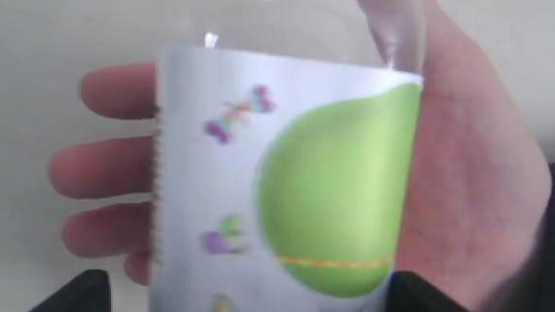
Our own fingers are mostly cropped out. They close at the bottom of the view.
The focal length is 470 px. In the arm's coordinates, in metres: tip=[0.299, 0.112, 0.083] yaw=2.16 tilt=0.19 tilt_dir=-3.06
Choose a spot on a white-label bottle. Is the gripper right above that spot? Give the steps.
White-label bottle: at (322, 84)
Spot straight below the gripper: (245, 300)
Error right in the picture: about 0.009 m
Error up in the picture: about 0.054 m
Picture right, in the arm's axes = (cos(yaw), sin(yaw)) = (cos(2.16), sin(2.16)) = (-0.556, 0.831)
Picture up, in the arm's axes = (-sin(yaw), cos(yaw)) = (-0.831, -0.556)
Move = error right * picture right + error up * picture up = 0.009 * (-0.556, 0.831) + 0.054 * (-0.831, -0.556) = (-0.050, -0.023) m
Goal = tip + move = (0.299, 0.112) + (-0.050, -0.023) = (0.249, 0.089) m
Length of the move = sqrt((-0.050)^2 + (-0.023)^2) = 0.055 m
Lined up (within 0.02 m)? 0.055 >= 0.02, so no
